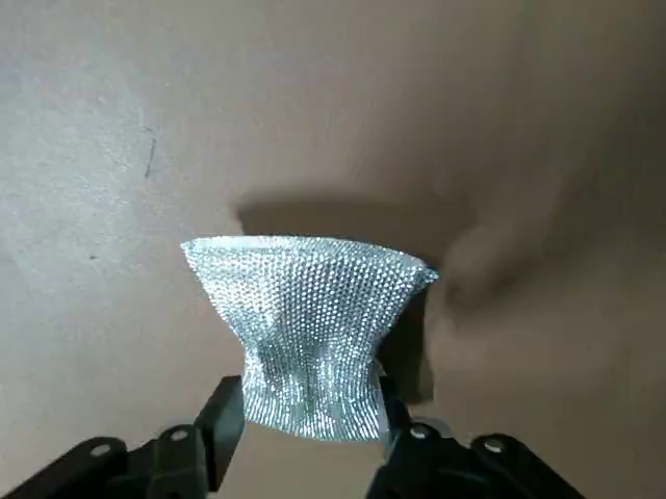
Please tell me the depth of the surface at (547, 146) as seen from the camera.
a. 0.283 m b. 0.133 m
b. 0.133 m
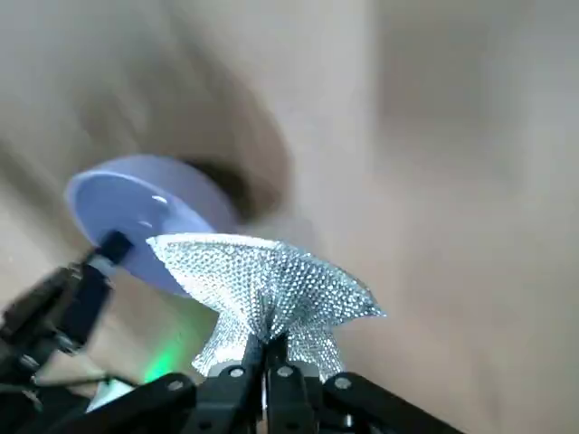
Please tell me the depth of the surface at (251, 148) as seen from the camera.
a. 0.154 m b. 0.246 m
b. 0.246 m
